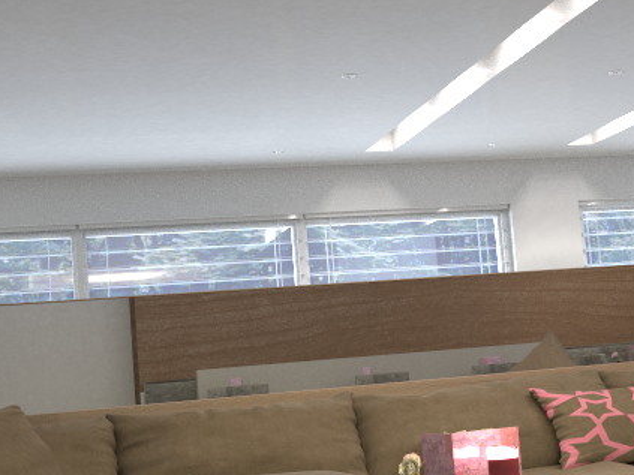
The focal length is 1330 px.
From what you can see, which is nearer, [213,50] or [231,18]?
[231,18]

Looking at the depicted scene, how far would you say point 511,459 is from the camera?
2.62 metres

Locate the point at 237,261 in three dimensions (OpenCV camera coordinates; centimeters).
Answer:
(-63, 19, 1080)

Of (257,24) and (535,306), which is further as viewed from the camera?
(257,24)

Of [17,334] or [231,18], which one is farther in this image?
[231,18]

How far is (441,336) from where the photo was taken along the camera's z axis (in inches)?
164

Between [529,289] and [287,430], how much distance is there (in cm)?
101

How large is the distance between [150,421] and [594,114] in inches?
254

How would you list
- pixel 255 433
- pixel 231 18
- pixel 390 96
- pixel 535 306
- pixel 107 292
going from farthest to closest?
pixel 107 292 > pixel 390 96 > pixel 231 18 > pixel 535 306 > pixel 255 433

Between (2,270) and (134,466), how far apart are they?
706 centimetres

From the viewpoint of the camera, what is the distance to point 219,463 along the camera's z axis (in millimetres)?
3620

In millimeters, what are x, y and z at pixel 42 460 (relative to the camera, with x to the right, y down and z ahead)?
(-685, 562, 3426)

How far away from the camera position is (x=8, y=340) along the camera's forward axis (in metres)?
3.91

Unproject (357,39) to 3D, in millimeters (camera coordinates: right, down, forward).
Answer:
(216, -1045, 7001)

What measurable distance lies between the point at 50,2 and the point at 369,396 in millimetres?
2950

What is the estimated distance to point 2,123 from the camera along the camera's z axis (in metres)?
8.47

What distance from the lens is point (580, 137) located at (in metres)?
10.4

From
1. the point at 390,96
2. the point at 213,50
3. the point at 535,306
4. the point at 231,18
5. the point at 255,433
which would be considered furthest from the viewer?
the point at 390,96

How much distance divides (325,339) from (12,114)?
466cm

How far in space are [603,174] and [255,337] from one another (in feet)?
25.7

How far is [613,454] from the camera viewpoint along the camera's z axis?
3.75 metres

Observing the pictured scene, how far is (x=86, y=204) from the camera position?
10451 mm

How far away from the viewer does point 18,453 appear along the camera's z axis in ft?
11.1
